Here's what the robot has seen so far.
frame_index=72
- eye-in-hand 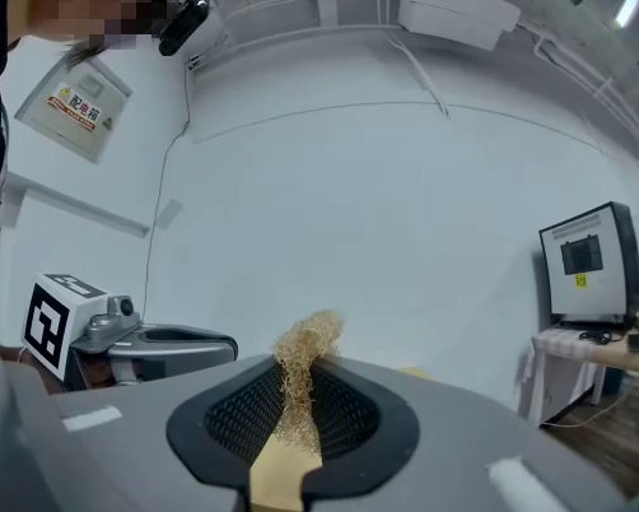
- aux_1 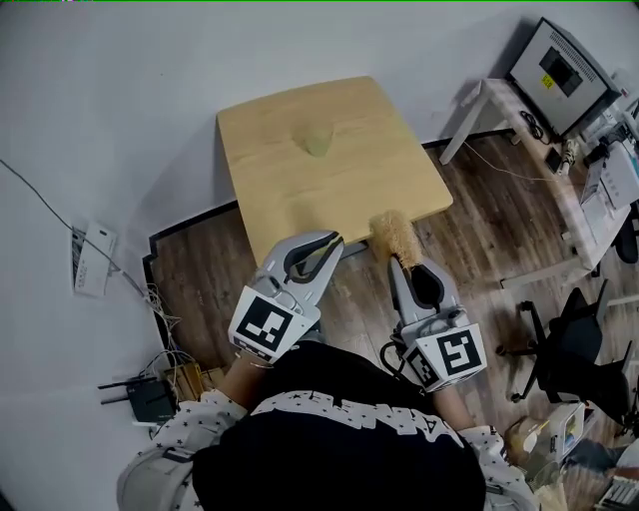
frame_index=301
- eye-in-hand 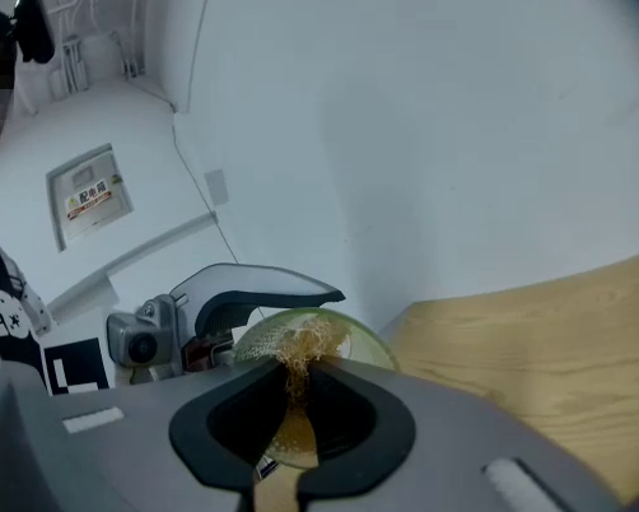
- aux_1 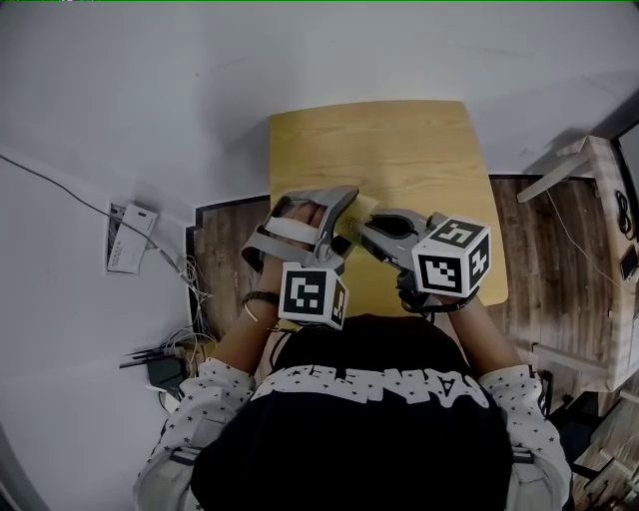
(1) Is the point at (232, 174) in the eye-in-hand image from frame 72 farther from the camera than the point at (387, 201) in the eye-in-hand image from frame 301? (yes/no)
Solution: yes
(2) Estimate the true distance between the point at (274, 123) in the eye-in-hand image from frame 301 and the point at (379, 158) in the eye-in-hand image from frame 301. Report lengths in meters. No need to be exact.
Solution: 0.37 metres
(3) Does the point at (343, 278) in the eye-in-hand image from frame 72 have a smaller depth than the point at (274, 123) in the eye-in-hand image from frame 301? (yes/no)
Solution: no
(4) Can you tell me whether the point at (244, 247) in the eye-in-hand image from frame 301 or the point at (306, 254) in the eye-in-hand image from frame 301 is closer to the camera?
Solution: the point at (306, 254) in the eye-in-hand image from frame 301
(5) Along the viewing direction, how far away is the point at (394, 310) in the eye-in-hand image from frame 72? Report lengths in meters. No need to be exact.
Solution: 0.79 metres
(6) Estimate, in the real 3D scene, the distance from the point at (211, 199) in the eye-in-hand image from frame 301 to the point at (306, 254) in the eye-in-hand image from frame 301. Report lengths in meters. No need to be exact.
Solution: 0.66 metres
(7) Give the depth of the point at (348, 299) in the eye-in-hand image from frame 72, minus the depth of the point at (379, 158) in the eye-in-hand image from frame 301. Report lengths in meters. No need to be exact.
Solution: 0.41 metres
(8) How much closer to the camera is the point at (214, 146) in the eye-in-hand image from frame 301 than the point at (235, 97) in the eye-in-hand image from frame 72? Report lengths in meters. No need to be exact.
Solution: 0.26 metres
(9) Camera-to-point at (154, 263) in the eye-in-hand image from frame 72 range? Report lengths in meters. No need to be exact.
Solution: 0.89 metres
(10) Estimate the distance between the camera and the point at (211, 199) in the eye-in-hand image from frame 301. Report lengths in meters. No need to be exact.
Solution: 0.95 metres
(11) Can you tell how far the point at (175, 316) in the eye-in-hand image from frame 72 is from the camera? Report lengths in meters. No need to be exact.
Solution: 0.84 metres
